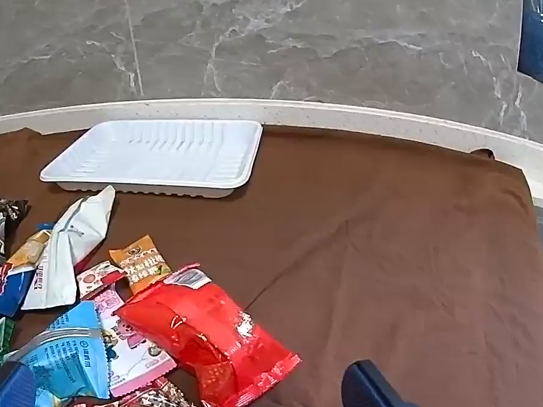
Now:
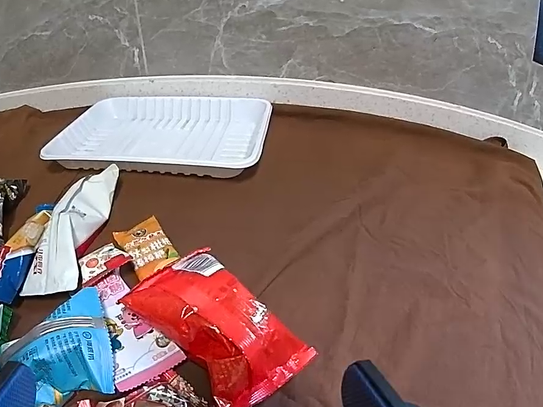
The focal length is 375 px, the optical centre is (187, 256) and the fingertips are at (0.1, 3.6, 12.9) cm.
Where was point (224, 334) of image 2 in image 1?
[211, 342]
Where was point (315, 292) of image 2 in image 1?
[302, 304]
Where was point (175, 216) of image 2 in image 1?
[168, 235]
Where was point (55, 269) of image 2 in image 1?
[55, 285]
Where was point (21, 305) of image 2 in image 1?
[22, 318]
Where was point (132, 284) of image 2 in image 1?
[126, 298]
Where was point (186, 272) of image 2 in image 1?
[177, 285]
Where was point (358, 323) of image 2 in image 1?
[343, 333]
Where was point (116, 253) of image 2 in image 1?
[112, 270]
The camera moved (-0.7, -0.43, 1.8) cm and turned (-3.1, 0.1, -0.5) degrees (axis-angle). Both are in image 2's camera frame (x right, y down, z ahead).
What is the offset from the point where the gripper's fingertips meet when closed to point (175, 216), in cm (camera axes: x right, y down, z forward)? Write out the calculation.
Match in image 1: (168, 235)
Lens distortion: small
With the camera's turn undone = (168, 235) rotated by (3.1, -0.1, 0.5) degrees = (168, 214)
Disparity in x = 168 - 175 = -7 px, too small to triangulate
Depth: about 37.3 cm
Right of the camera = (x - centre x) * depth / focal length = (175 - 187) * 37.3 / 375 = -1.2 cm
Down from the camera = (y - centre y) * depth / focal length = (216 - 256) * 37.3 / 375 = -4.0 cm
From the fingertips = (right, down, depth) - fingertips = (-1.2, -4.0, 37.3) - (0.1, 3.6, 12.9) = (-1.3, -7.6, 24.4) cm
Would closing now pinch that exact spot? no
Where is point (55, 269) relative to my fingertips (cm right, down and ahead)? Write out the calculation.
Match in image 1: (55, 285)
Lens distortion: small
With the camera's turn undone = (55, 285) rotated by (3.1, -0.1, 0.5) degrees = (54, 264)
Disparity in y = 264 - 269 = -5 px, too small to triangulate
Depth: about 29.8 cm
Right of the camera: about -11.0 cm
Down from the camera: about 1.1 cm
From the fingertips = (right, down, depth) - fingertips = (-11.0, 1.1, 29.8) - (0.1, 3.6, 12.9) = (-11.1, -2.5, 16.9) cm
Would closing now pinch that exact spot? no
